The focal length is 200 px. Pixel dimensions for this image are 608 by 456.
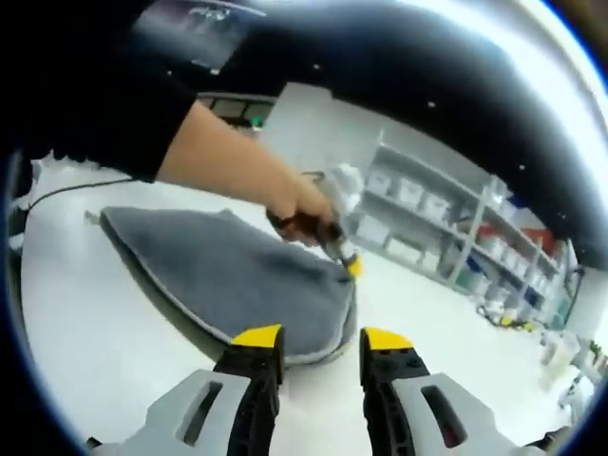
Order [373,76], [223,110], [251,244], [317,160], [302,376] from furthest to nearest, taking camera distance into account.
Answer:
[223,110], [317,160], [373,76], [251,244], [302,376]

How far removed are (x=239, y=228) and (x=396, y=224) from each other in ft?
8.461

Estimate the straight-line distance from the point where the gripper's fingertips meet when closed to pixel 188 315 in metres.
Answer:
0.117

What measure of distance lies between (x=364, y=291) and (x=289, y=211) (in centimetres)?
22.8

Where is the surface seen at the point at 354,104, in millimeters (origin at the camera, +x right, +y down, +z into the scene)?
(572, -2035, 2563)

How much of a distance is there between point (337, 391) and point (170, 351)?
0.124 meters

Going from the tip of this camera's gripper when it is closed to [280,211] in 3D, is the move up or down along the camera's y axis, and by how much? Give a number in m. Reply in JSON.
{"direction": "up", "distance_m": 0.090}

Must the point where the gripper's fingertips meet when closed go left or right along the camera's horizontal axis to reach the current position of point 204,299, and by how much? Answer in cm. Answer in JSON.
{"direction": "left", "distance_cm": 11.6}

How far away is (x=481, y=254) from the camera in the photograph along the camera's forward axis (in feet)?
7.844

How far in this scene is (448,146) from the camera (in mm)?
2392

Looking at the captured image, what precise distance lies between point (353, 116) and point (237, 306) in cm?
311.7

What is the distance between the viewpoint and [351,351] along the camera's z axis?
18.1cm

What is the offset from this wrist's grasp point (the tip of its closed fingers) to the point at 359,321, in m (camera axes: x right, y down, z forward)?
(0.047, 0.060, 0.129)

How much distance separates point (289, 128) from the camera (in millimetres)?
2606

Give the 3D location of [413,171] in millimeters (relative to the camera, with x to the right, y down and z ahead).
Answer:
(1236, -845, 2288)

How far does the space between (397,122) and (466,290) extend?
8.495 feet

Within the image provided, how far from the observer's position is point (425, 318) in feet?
1.166

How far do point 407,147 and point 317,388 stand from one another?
3078 millimetres

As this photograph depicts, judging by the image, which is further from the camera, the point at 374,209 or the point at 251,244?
the point at 374,209

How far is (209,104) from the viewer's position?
3.304 metres

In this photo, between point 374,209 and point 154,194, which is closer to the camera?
point 154,194

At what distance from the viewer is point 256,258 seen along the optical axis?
11.98 inches

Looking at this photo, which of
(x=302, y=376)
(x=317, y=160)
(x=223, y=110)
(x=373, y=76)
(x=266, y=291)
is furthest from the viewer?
(x=223, y=110)

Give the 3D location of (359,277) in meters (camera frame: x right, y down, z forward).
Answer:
(0.102, 0.097, 0.472)

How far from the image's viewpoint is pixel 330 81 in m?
2.338

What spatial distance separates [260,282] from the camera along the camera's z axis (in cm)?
24.2

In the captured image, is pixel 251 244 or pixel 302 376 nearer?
pixel 302 376
